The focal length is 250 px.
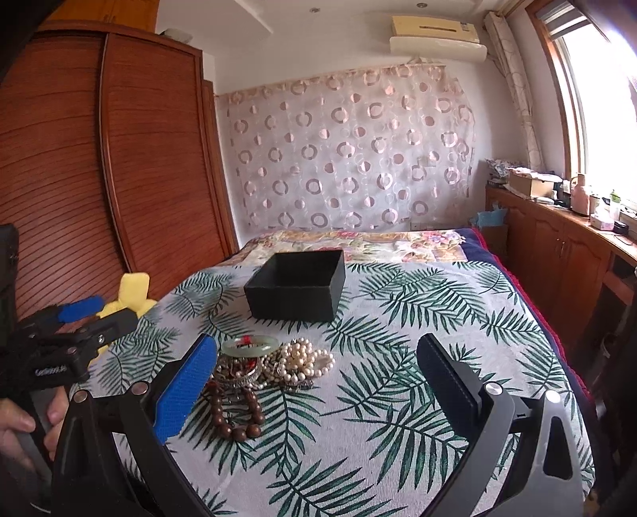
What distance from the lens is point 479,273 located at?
1.243 feet

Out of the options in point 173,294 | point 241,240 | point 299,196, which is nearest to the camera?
point 173,294

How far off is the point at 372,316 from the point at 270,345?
5.67 inches

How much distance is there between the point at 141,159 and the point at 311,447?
119.0cm

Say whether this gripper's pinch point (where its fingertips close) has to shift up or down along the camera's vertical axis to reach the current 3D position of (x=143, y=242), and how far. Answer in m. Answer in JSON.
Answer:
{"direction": "up", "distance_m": 0.150}

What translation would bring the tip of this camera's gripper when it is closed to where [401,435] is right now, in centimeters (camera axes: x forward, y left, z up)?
(3.7, -7.2, -10.8)

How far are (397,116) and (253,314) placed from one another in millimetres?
2071

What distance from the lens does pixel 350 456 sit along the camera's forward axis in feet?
0.516

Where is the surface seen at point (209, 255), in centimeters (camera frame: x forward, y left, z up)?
(134.4, 63.6, 7.3)

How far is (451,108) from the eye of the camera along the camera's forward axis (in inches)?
60.54

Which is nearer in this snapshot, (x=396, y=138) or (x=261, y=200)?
(x=396, y=138)

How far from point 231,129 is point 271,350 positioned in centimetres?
244.8

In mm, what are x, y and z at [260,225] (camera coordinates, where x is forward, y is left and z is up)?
(2433, 575, 439)

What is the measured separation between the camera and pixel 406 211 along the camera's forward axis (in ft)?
6.790

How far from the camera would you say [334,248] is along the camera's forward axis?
1.424 metres

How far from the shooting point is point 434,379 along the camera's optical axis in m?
0.085

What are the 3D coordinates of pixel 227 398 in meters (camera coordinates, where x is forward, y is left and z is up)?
(0.228, 0.099, -0.142)

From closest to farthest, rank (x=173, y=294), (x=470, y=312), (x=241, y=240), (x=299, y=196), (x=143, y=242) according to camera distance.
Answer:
1. (x=470, y=312)
2. (x=173, y=294)
3. (x=143, y=242)
4. (x=299, y=196)
5. (x=241, y=240)

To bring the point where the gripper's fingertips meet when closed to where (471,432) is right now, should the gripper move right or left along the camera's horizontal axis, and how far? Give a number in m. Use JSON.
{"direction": "right", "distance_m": 0.048}

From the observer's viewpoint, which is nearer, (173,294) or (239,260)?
(173,294)

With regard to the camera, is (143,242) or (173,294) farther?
(143,242)

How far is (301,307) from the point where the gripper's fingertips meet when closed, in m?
0.204

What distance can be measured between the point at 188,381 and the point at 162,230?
1160mm

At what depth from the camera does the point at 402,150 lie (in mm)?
1838

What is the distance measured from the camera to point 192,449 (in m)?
0.164

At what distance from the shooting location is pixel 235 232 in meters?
2.490

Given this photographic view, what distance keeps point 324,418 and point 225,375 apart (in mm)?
123
